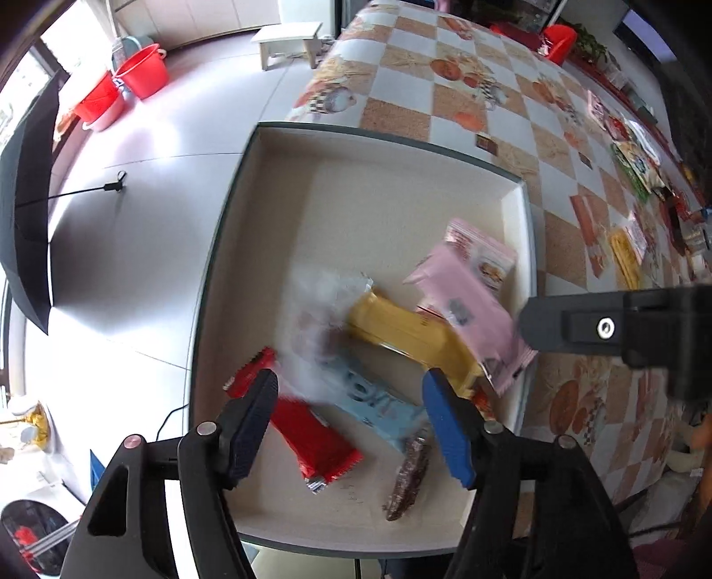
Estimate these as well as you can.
Input: what is distance of pixel column 254, row 90 to the camera
Roughly is fine.
Output: 222 mm.
Input: Which of the beige tray at column 356, row 187 and the small dark snack at column 407, row 475 is at the front, depth-wise?
Output: The small dark snack.
Input: For this photo, is the gold bar at column 410, row 339 or the checkered tablecloth at column 490, row 107 closer to the camera?
Output: The gold bar.
Input: How far are the beige tray at column 356, row 187 and the gold bar at column 410, row 339 from each other? Roughly is fine.
Output: 116 mm.
Input: Give the depth of the red bar at column 307, row 434 relative to the camera. Roughly is fine.
Output: 148 mm.
Input: Of the two, pixel column 394, row 128 and the light blue bar at column 374, row 397, which one is farther back?
Output: Pixel column 394, row 128.
Input: what depth is the pink bar at column 467, row 312 at
Roughly is fine.
Output: 143 mm.
